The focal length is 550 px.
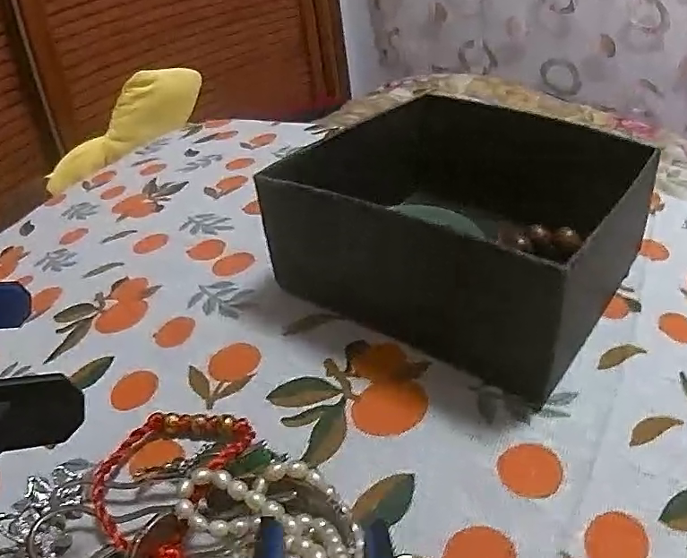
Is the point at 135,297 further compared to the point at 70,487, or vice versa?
the point at 135,297

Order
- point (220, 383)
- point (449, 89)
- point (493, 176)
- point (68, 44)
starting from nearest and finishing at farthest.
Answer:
1. point (220, 383)
2. point (493, 176)
3. point (68, 44)
4. point (449, 89)

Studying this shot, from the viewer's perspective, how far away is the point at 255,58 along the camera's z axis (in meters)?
1.162

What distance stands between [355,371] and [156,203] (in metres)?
0.219

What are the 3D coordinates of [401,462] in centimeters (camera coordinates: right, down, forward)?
(1.9, 5.7, 16.5)

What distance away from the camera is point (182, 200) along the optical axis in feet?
1.148

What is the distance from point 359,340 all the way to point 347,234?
0.143 feet

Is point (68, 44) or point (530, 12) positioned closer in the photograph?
point (68, 44)

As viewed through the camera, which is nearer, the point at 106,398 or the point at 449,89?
the point at 106,398

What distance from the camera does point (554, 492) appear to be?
14.9 centimetres

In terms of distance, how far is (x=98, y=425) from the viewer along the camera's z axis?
191 mm

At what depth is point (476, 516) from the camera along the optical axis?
0.478ft

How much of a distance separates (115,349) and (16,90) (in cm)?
76.6

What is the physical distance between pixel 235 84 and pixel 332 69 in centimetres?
36.0

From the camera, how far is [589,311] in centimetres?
18.7

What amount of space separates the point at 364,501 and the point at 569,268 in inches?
3.57

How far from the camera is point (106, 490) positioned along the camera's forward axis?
164 millimetres

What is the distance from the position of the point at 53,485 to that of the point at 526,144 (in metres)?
0.258

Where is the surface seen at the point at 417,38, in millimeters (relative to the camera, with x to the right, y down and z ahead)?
(306, -1015, 2132)

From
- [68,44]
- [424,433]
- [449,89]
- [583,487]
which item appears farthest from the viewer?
[449,89]

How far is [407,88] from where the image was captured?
1.342 m

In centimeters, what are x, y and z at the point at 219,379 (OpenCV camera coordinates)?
(-4.7, 3.8, 20.5)

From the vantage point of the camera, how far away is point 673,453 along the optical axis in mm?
153
